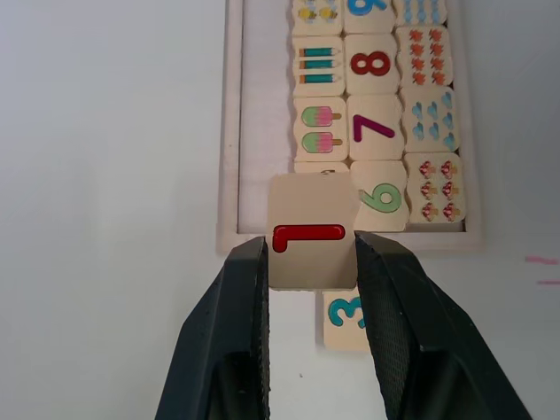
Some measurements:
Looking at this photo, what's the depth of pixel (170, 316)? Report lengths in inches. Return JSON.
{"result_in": 6.8}
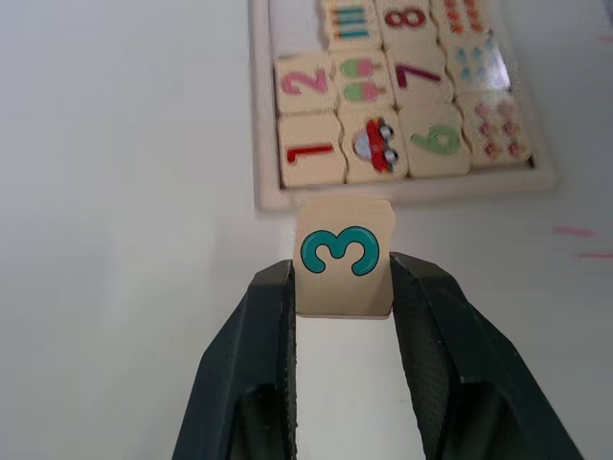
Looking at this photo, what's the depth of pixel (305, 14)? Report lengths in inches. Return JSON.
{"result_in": 7.8}
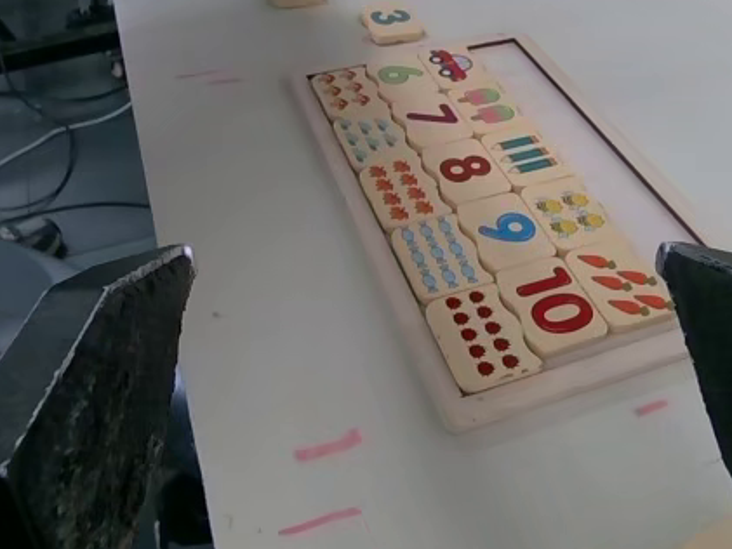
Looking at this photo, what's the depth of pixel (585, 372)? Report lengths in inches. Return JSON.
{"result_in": 8.5}
